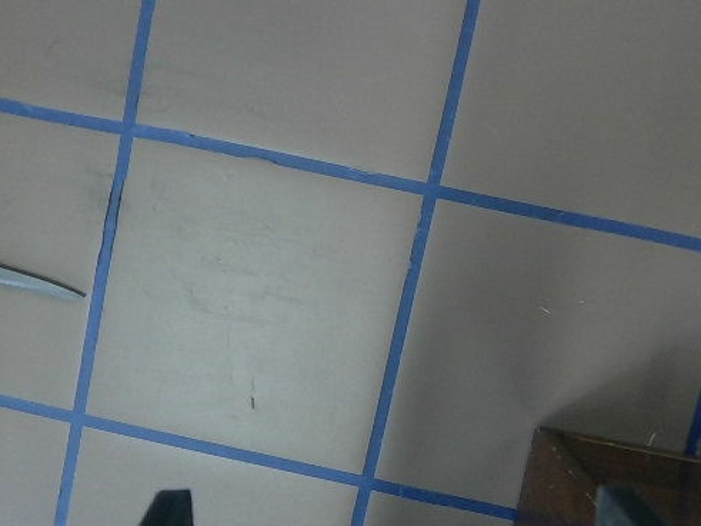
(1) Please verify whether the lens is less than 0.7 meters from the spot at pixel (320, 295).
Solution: yes
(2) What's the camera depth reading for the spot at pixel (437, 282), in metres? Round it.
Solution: 0.52 meters
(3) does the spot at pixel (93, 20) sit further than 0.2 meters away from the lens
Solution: yes
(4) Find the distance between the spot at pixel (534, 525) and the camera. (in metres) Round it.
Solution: 0.49 meters
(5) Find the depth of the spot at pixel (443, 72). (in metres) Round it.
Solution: 0.50 meters
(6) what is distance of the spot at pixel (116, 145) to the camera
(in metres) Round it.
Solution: 0.52 meters
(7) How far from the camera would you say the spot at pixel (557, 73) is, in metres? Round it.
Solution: 0.50 meters
